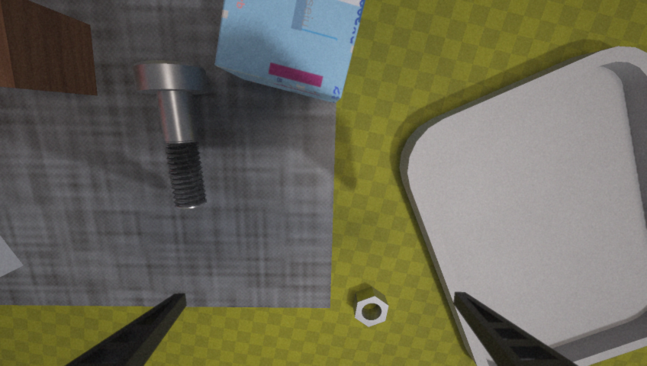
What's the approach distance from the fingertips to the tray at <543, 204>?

~2.6 inches

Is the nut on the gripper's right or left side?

Right

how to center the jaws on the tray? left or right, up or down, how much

5.2 inches right, 0.6 inches up

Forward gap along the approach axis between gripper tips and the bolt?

~1.8 inches

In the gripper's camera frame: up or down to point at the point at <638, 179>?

Up

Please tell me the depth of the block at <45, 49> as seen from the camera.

~4.6 inches

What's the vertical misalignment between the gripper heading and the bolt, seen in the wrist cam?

2.4 inches up

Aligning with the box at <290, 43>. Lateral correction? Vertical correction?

0.4 inches left, 3.5 inches up

